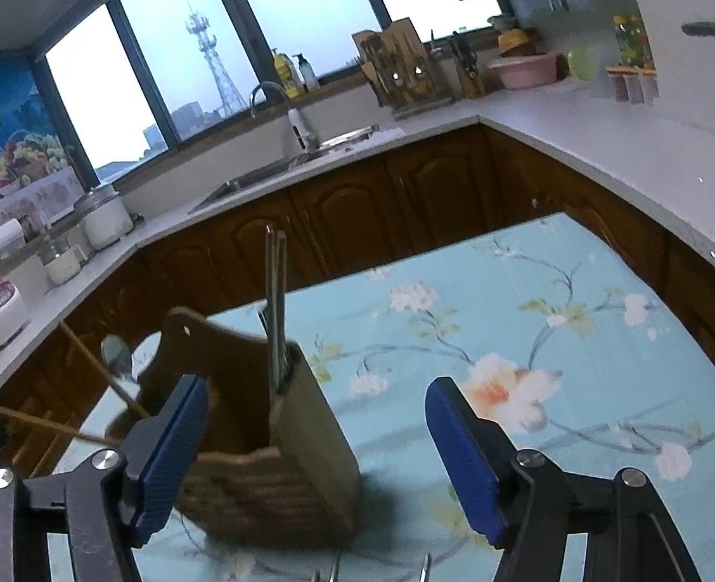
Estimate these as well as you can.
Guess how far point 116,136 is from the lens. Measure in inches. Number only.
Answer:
84.4
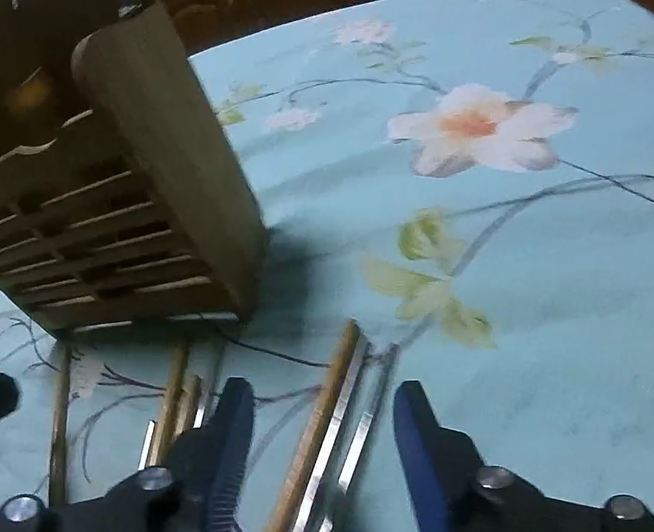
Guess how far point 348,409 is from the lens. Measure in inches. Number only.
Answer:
6.3
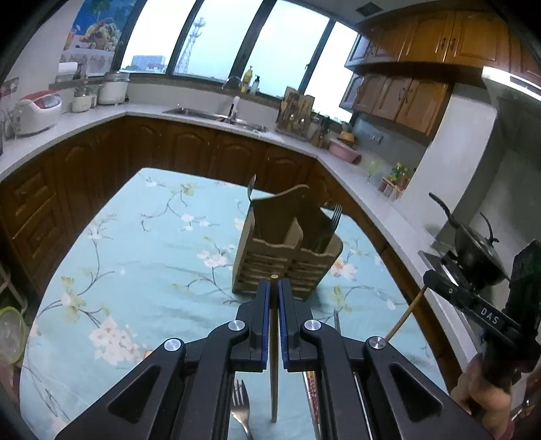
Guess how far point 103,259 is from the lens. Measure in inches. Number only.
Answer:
12.2
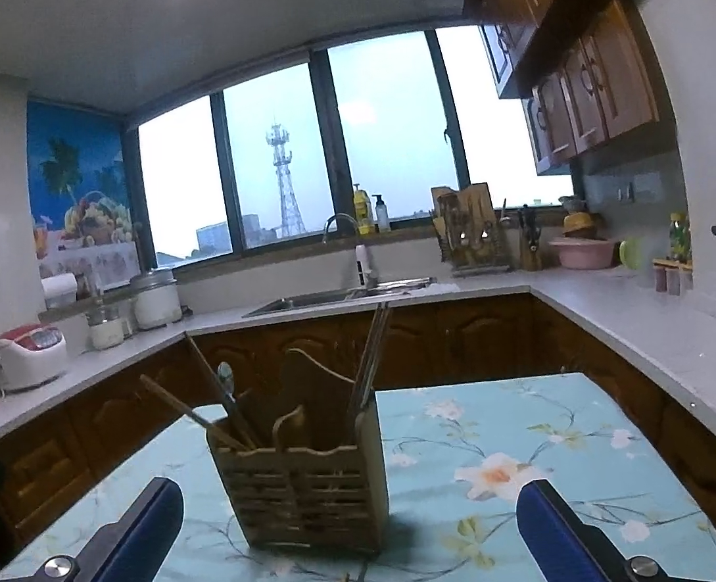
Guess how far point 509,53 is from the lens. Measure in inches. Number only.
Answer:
68.1
